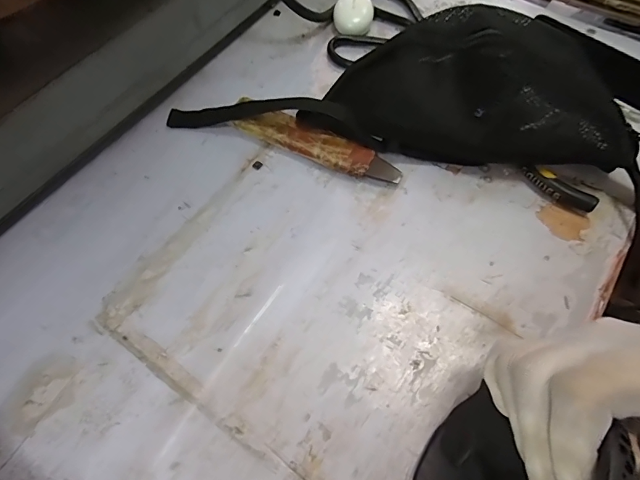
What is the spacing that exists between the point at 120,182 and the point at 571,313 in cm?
42.2

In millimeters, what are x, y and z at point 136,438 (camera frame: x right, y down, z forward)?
(-134, 145, 280)

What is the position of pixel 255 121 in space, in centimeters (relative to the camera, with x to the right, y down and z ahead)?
(-6.6, -12.0, 38.8)

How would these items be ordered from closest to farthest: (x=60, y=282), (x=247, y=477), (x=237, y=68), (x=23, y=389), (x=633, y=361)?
(x=633, y=361) < (x=247, y=477) < (x=23, y=389) < (x=60, y=282) < (x=237, y=68)

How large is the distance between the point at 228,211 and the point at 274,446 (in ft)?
0.67

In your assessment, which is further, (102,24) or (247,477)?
(102,24)

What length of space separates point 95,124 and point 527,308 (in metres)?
0.43

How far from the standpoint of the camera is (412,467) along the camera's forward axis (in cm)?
26.9

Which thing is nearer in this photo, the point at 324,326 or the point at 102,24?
the point at 324,326

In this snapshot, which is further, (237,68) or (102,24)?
(237,68)

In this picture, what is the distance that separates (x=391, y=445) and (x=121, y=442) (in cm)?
19.6

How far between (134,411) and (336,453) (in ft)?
0.50

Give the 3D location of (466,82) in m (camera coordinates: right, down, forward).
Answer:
(0.133, -0.143, 0.349)

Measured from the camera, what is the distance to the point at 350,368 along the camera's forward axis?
300 mm

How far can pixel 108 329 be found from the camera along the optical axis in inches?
12.42

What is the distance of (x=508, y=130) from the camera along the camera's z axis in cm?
35.1

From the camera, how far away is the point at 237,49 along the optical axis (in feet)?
1.51

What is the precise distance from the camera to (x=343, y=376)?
0.975ft

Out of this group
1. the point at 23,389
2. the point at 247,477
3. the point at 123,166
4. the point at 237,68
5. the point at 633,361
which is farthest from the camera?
the point at 237,68

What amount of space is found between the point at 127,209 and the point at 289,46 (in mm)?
270

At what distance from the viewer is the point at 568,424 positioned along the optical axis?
6.54 inches

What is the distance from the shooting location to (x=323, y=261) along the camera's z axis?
33.9cm

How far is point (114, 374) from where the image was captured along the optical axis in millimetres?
300
